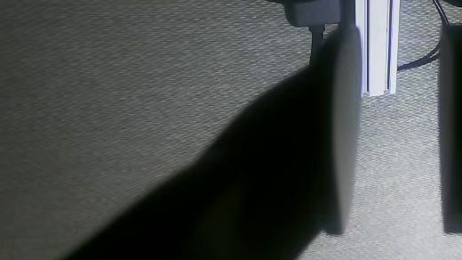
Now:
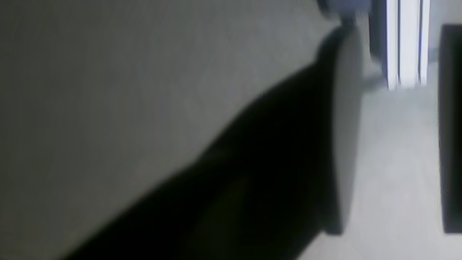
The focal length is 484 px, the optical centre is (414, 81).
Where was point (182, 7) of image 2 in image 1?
[145, 14]
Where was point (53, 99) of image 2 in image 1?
[6, 106]
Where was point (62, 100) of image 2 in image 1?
[15, 107]
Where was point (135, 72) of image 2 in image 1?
[94, 80]
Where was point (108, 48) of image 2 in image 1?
[65, 55]
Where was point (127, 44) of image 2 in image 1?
[85, 51]
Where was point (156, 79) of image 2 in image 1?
[117, 88]
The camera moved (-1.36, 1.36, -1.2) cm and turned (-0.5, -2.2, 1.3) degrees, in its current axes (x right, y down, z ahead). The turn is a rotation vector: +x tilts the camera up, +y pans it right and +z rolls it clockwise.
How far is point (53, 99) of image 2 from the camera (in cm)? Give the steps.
In image 1: (6, 106)
Lens distortion: too large to triangulate
Depth ≈ 62.1 cm
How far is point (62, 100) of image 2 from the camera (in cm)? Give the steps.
In image 1: (15, 107)
Lens distortion: too large to triangulate
Depth ≈ 62.5 cm
